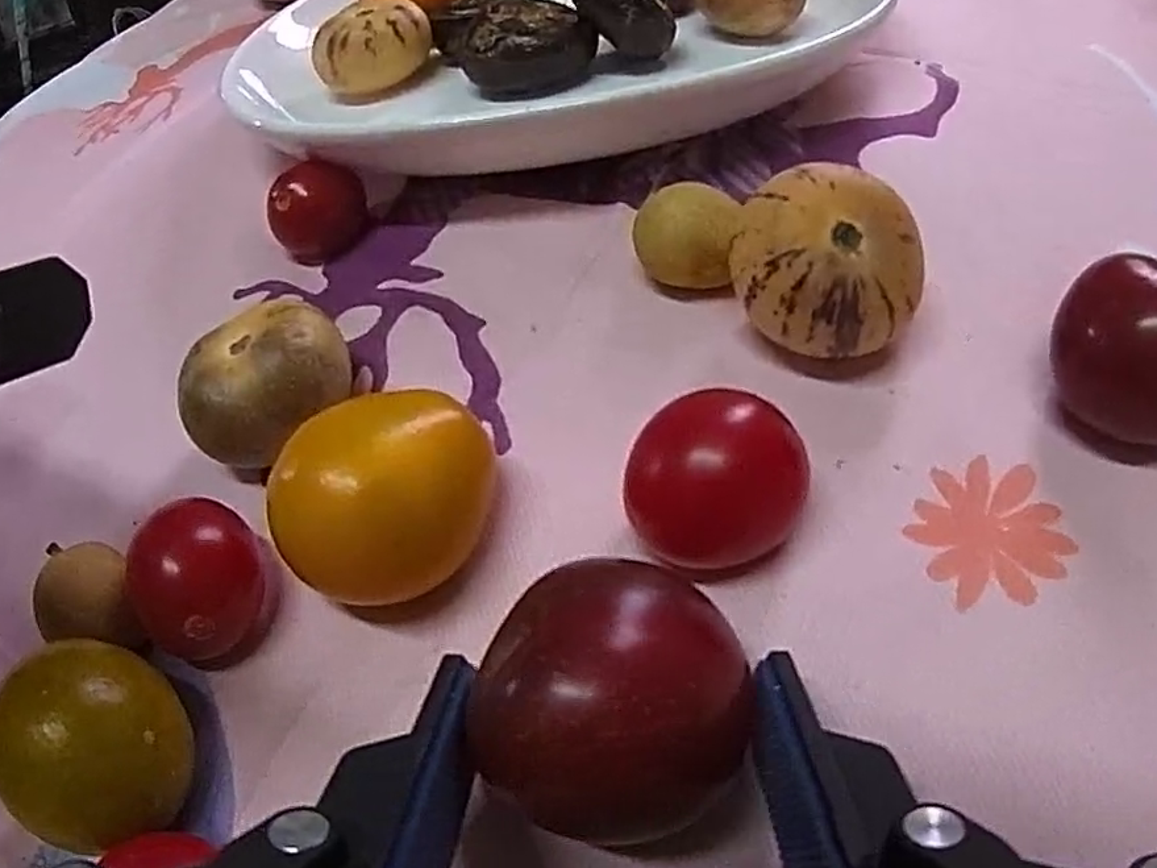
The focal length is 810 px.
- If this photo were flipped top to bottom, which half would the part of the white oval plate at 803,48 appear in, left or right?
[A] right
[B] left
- A
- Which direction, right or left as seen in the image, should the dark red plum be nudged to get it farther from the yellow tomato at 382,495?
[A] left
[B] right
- B
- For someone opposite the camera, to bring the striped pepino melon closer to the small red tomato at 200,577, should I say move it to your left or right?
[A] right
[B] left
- A
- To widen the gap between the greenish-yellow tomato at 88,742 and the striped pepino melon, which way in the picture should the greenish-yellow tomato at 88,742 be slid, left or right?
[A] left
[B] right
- A
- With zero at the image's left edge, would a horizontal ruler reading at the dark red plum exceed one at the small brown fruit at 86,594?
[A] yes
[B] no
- A
